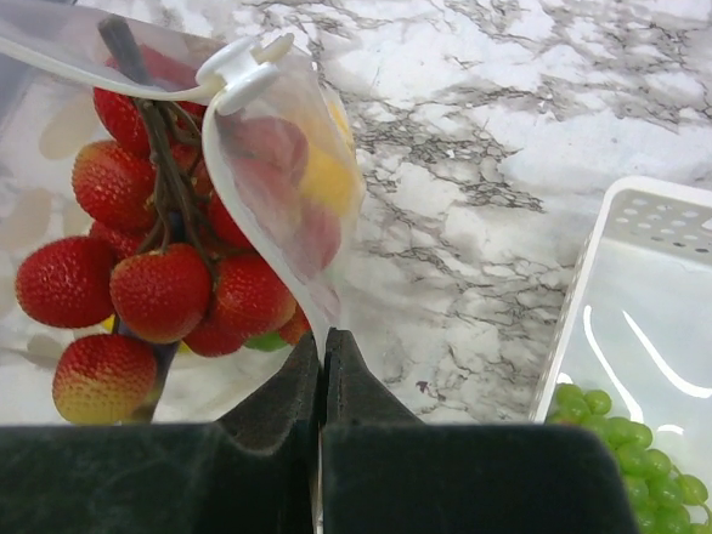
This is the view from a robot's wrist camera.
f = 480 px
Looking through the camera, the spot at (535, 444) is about 3 centimeters away.
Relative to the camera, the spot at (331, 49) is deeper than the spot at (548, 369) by 16 centimeters.
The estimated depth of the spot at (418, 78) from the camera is 43 centimeters.
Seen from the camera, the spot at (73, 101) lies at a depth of 50 centimeters.
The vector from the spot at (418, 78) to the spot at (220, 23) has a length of 22 centimeters.
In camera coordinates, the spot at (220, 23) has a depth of 49 centimeters.
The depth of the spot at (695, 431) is 33 centimeters.
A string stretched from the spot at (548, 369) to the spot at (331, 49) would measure 35 centimeters.
